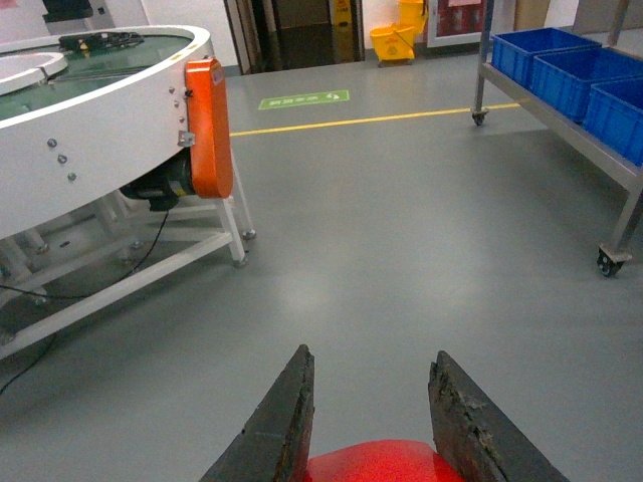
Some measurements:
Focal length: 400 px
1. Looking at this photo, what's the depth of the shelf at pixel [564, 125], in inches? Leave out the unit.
63.3
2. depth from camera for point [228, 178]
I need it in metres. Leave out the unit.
1.384
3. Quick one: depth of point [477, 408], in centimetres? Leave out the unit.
7.6
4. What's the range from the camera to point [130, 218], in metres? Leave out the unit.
1.830
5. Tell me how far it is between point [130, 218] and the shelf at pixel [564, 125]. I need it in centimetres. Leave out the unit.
189.8
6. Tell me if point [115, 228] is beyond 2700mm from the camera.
nope
